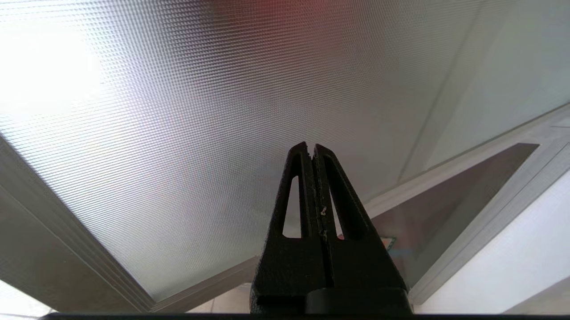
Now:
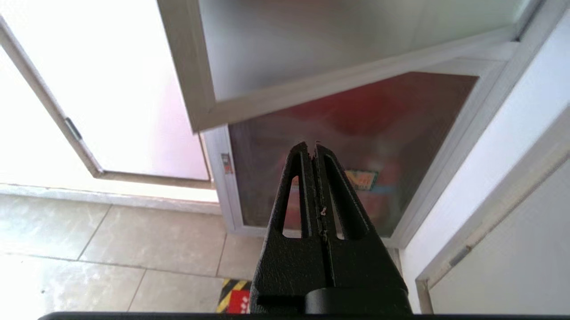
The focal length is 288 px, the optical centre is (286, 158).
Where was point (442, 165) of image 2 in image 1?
[476, 233]
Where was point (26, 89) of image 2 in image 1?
out of view
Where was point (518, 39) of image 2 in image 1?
out of view
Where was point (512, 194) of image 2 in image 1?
out of view
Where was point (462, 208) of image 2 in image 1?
[503, 287]
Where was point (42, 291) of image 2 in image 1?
out of view
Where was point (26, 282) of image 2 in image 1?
out of view
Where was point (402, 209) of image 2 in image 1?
[421, 270]
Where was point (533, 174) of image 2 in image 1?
out of view
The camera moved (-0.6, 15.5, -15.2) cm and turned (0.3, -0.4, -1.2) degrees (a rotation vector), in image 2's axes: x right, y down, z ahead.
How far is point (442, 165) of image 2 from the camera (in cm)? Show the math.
Same point in image 1: (476, 233)
Lens distortion: small
Without the rotation = (476, 233) rotated by (-0.3, 0.4, 1.2) degrees = (478, 239)
Parallax in y = 239 - 165 = 74 px
Pixels from centre = 239 - 158 = 81 px
Depth = (focal length * move down - pixels from centre * move ahead) / parallax = (288 * 15.5 - 81 * (-15.2)) / 74 = (4464 - (-1231.2)) / 74 = 5695.2 / 74 = 77.0 cm
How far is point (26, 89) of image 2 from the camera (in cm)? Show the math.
Same point in image 1: out of view, so can't triangulate
Estimated depth ≈ 96.3 cm
